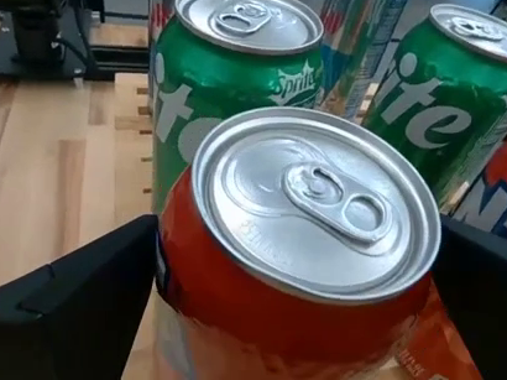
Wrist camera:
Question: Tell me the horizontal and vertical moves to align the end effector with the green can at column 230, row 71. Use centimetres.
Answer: Left: 2.0 cm; up: 3.6 cm

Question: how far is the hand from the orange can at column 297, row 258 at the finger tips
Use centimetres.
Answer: 3.4 cm

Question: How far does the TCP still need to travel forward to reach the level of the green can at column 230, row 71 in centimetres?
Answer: 3.8 cm

